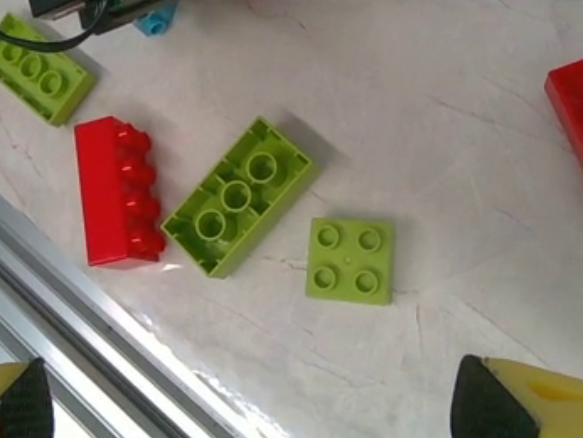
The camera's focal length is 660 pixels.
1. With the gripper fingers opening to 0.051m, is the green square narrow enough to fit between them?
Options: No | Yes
Yes
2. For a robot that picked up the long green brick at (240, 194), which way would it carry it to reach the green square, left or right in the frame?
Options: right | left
right
